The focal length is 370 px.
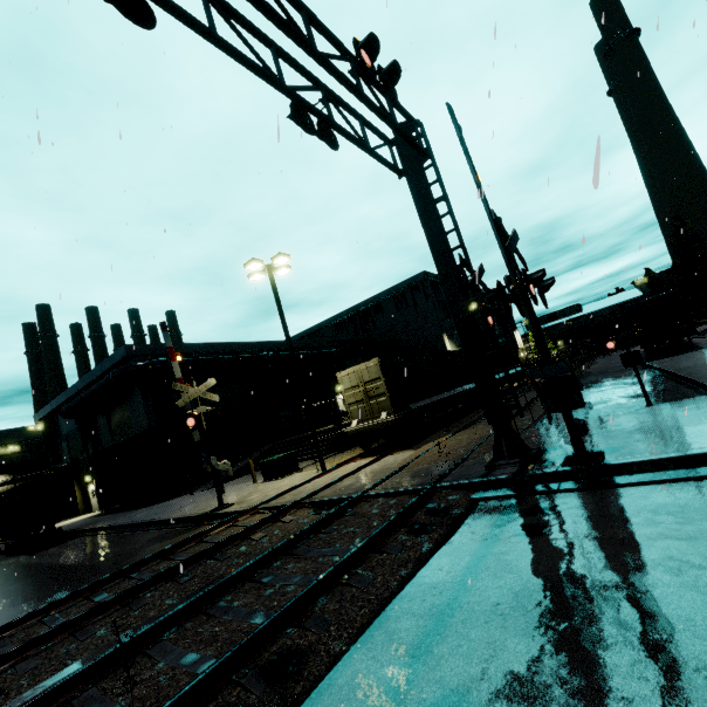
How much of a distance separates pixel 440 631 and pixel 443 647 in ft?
0.83

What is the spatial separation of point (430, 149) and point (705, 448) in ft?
28.7

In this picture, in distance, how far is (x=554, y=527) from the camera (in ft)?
17.7

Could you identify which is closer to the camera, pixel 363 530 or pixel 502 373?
pixel 363 530

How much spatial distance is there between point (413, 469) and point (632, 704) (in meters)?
8.58

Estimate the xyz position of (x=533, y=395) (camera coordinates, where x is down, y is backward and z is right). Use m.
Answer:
(2.63, -23.15, 11.07)

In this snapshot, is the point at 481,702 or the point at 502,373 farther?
the point at 502,373

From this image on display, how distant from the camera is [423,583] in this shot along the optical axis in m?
4.87

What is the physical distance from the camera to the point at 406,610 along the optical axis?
4354 millimetres

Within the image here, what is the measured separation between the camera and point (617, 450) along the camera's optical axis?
7.29 m

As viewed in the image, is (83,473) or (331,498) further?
(83,473)

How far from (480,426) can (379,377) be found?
186 inches

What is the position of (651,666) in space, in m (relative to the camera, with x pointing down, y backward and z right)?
(2.33, -2.74, 2.21)

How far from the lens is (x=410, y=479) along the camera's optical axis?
9.91 metres

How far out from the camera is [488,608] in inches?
156

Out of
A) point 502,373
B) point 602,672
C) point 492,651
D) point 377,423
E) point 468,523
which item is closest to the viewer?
point 602,672

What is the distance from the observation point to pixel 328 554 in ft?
21.6

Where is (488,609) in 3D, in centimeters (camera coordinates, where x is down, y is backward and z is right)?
(274, -395, 144)

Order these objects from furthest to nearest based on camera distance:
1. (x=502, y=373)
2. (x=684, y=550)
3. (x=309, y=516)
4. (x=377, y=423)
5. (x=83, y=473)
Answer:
(x=83, y=473), (x=502, y=373), (x=377, y=423), (x=309, y=516), (x=684, y=550)

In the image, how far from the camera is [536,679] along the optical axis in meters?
2.90

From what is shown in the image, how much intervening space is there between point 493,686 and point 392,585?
7.09ft

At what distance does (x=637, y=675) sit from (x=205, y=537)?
10167mm

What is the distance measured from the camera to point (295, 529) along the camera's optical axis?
9231 millimetres
